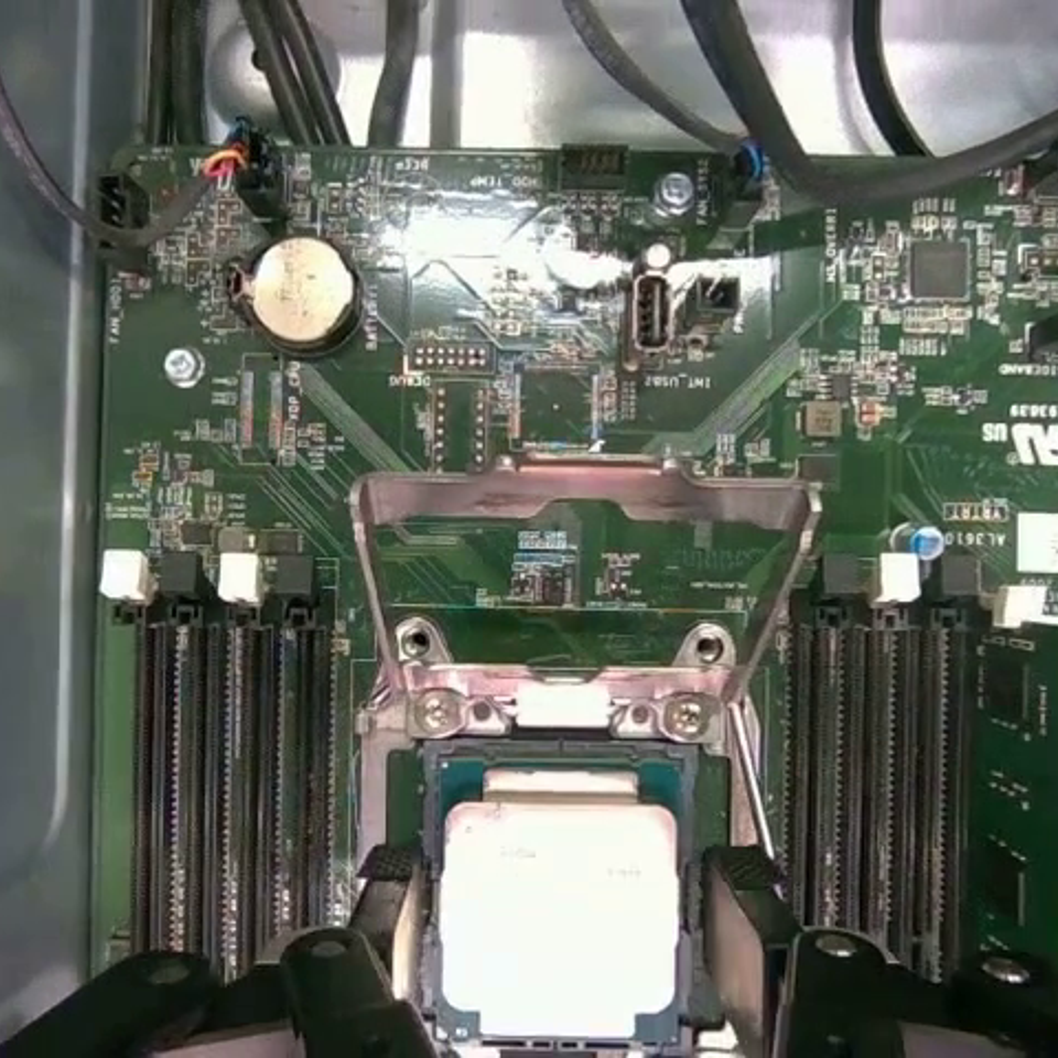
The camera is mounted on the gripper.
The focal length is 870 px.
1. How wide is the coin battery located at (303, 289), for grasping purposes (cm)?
2.2
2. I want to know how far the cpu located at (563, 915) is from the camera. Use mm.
159
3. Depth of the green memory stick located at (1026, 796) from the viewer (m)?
0.146
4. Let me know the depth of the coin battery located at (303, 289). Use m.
0.164
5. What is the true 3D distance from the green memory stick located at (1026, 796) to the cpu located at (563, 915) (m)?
0.083
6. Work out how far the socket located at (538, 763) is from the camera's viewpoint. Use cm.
16.3
